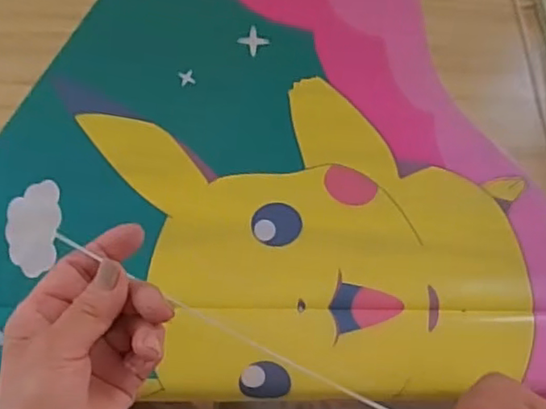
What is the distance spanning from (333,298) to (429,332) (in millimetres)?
76

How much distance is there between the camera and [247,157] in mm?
483

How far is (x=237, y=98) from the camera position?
1.625ft

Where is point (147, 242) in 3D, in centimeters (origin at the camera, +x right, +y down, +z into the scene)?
(-9.3, 3.2, 45.6)

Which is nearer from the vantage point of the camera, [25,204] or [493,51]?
[25,204]

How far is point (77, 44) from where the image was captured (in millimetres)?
500

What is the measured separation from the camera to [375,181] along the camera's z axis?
0.478m

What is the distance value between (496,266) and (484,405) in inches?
6.34

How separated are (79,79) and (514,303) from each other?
0.372 m

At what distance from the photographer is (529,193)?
47.4 cm

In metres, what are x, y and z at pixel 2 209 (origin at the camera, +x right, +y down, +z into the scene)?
(-0.200, 0.008, 0.460)

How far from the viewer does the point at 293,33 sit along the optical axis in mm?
512

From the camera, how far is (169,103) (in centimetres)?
49.2

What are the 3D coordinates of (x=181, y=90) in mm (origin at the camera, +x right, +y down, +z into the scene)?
(-70, -82, 495)

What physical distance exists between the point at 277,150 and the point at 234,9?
119 millimetres

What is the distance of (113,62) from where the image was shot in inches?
19.54

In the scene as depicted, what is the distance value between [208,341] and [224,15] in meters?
0.257

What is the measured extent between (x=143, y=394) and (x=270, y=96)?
0.813 feet

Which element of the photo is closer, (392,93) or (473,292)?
(473,292)

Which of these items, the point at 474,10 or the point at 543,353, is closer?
the point at 543,353

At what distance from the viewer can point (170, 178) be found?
472mm
